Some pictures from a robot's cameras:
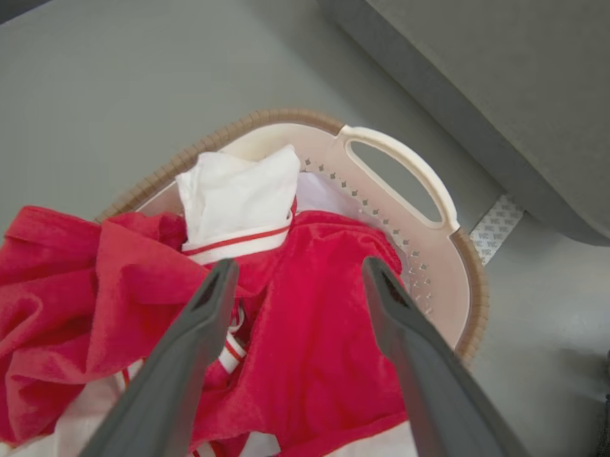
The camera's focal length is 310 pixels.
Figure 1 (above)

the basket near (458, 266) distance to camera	0.23 m
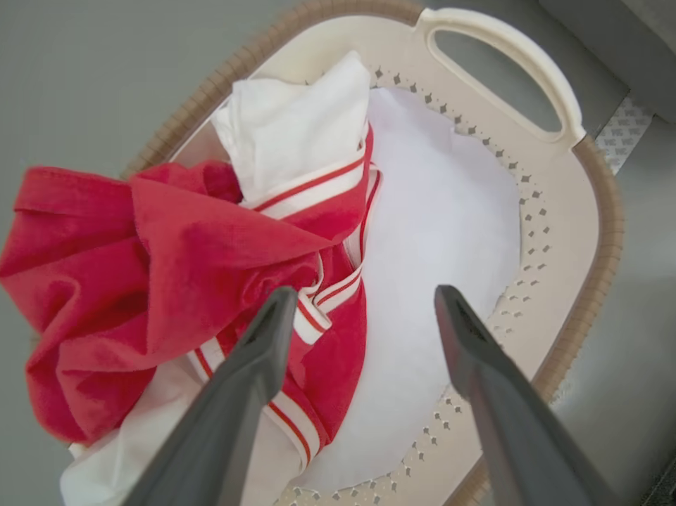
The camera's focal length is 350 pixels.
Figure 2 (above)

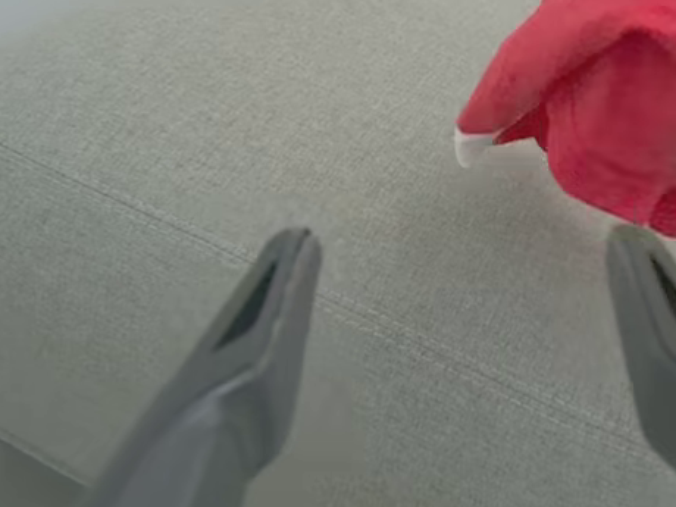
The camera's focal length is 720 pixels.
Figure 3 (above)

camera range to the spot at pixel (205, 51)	0.45 m
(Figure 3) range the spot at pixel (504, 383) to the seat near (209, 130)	0.21 m
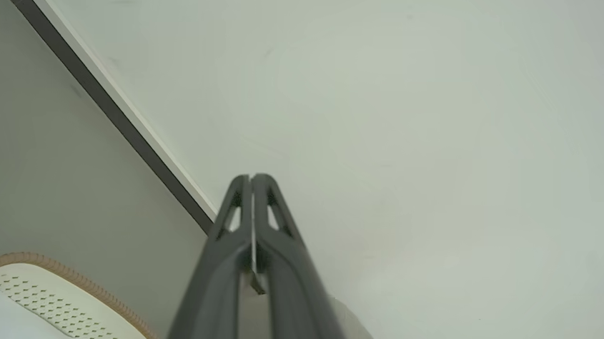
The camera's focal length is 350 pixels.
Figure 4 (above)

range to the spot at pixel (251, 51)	0.63 m
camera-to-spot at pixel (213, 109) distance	0.70 m
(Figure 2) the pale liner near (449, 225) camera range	0.26 m
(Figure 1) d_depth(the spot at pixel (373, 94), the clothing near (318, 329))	0.23 m
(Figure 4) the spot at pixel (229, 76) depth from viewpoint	0.65 m
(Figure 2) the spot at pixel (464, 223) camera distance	0.26 m
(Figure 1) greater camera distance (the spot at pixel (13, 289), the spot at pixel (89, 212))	the spot at pixel (89, 212)
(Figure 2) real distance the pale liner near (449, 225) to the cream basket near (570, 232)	0.08 m
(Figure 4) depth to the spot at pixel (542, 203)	0.85 m
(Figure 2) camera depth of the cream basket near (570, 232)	0.20 m
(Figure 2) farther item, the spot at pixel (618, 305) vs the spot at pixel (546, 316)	the spot at pixel (618, 305)
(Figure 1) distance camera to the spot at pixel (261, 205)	0.22 m
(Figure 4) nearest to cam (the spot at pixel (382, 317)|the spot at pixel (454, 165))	the spot at pixel (454, 165)
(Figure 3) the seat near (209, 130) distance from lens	0.41 m
